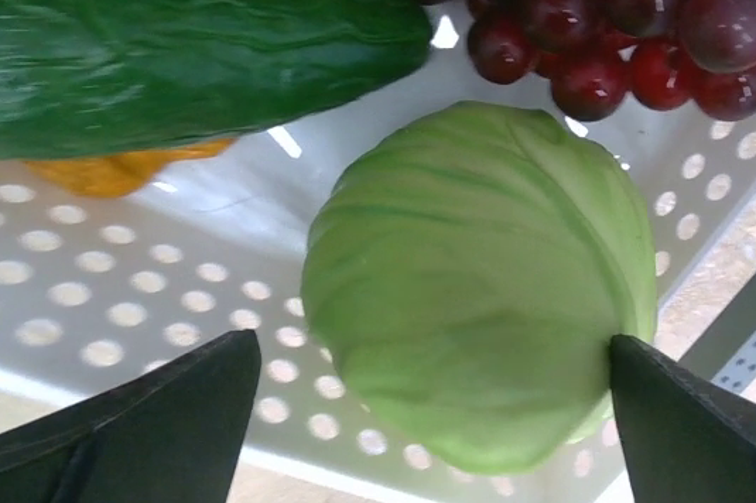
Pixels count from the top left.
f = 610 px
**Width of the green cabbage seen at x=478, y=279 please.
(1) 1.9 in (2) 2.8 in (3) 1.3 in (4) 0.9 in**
(2) 2.8 in

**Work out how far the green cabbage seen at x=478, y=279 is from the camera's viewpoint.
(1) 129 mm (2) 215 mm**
(1) 129 mm

